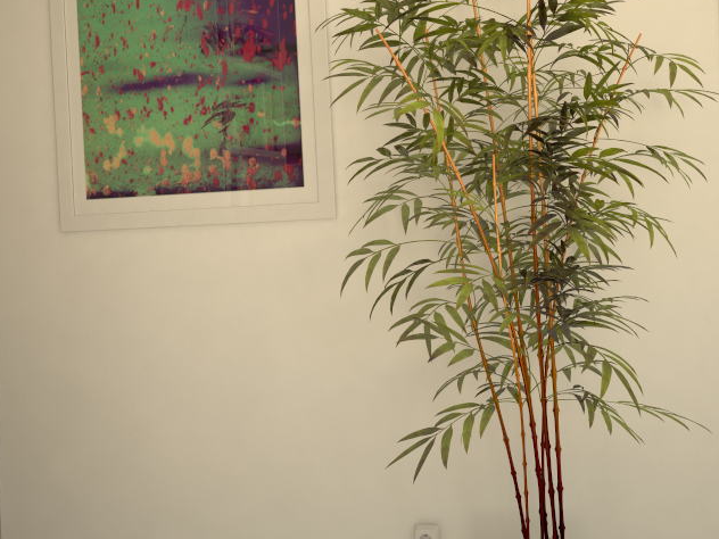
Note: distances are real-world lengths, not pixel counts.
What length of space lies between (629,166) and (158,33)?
51.9 inches

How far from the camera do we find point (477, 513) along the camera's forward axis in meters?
2.62

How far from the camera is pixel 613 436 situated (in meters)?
2.51

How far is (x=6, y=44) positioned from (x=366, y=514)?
1.68 m

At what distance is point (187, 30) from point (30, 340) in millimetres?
1008

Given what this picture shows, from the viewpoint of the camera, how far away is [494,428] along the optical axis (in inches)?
102

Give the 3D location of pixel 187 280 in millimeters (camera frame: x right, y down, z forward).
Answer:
(-476, 29, 2804)

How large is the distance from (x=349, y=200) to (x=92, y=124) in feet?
2.57

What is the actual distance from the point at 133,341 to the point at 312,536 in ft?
2.39

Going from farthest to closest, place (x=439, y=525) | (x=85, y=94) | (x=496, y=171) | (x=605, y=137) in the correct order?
1. (x=85, y=94)
2. (x=439, y=525)
3. (x=605, y=137)
4. (x=496, y=171)

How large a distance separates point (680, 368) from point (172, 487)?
141 centimetres

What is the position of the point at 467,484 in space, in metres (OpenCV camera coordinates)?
(0.28, 0.55, 2.62)

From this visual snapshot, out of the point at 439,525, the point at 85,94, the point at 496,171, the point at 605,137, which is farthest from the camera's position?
the point at 85,94

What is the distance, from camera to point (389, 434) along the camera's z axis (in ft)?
8.76

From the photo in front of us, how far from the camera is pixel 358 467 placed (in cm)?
270

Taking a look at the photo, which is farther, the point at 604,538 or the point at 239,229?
the point at 239,229

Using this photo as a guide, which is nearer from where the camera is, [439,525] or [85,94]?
[439,525]

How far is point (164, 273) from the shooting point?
9.26 ft

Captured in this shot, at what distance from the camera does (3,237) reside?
296 cm

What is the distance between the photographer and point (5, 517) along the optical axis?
3.01m

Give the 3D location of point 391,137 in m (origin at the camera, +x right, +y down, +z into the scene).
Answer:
(0.08, -0.35, 2.62)

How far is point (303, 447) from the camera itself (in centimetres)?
274

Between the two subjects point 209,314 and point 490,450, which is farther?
point 209,314
